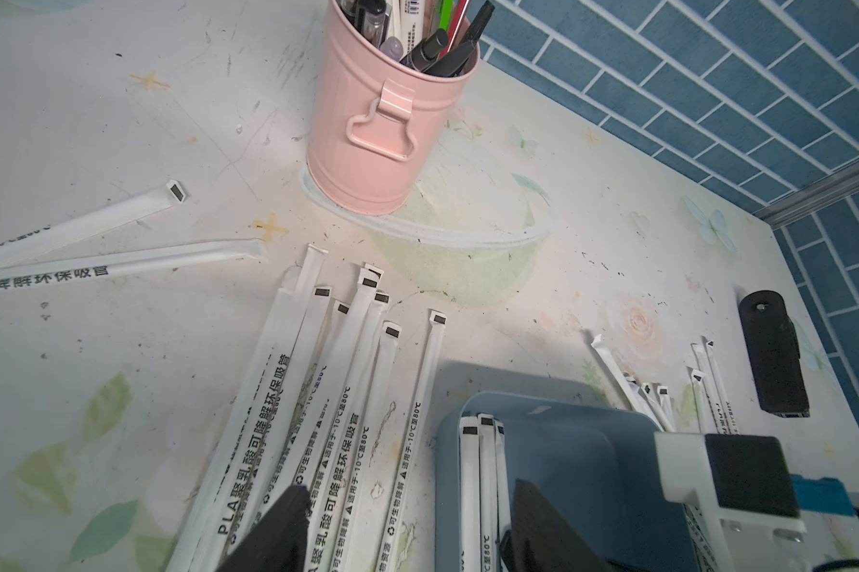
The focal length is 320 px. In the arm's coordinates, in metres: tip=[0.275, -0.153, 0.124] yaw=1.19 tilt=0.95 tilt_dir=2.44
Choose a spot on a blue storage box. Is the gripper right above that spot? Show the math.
Blue storage box: at (581, 450)
Where the gripper would land: (331, 472)
Offset right in the picture ≈ 0.203 m
Offset up in the picture ≈ 0.010 m
Picture right, in the arm's axes = (cos(yaw), sin(yaw)) = (cos(1.19), sin(1.19)) = (0.372, 0.928)
Picture up, in the arm's axes = (-sin(yaw), cos(yaw)) = (-0.928, 0.372)
Move = offset right × picture right + offset up × picture up = 0.203 × (0.372, 0.928) + 0.010 × (-0.928, 0.372) = (0.066, 0.192) m
New position = tip + move = (0.275, -0.153) + (0.066, 0.192) = (0.341, 0.039) m
Length of the move = √(0.066² + 0.192²) = 0.203 m
Lined up (within 0.02 m)? 0.203 ≥ 0.02, so no
